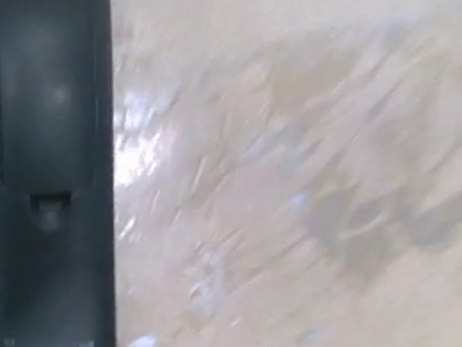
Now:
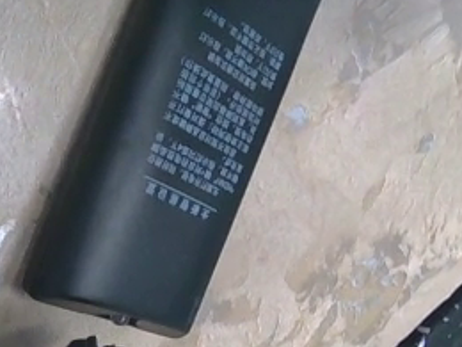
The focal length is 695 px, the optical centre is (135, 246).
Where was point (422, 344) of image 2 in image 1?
out of view
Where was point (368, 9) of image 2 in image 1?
[209, 250]
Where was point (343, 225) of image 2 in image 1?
out of view
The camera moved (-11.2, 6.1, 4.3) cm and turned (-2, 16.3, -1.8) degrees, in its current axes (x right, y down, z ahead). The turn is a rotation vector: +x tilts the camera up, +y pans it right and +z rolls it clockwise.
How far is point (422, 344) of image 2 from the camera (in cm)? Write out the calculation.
In image 1: out of view, so can't triangulate
Estimated depth ≈ 26.5 cm
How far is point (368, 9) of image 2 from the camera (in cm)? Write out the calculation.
In image 1: (209, 250)
Lens distortion: small
With the camera's turn undone = (209, 250) rotated by (2, -16.3, 1.8) degrees = (10, 225)
Parallax in x = 10 - 368 = -358 px
Pixels from centre = 10 - 135 = -125 px
Depth = (focal length * move right - pixels from centre * move ahead) / parallax = (695 * (-11.2) - (-125) * 4.3) / (-358) = (-7784 - (-537.5)) / (-358) = -7246.5 / (-358) = 20.2 cm
